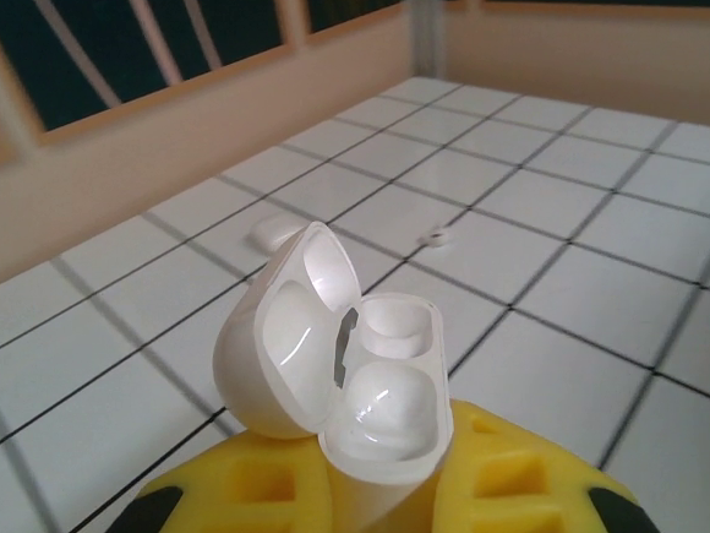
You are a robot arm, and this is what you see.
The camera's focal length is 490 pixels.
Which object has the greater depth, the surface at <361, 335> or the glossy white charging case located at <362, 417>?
the surface at <361, 335>

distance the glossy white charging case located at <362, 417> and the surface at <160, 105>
about 53.7 cm

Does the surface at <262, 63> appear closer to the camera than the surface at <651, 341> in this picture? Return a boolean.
false

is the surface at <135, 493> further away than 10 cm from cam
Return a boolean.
true

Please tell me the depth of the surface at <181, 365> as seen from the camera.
about 35.6 cm

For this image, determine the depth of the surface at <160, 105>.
about 53.0 cm

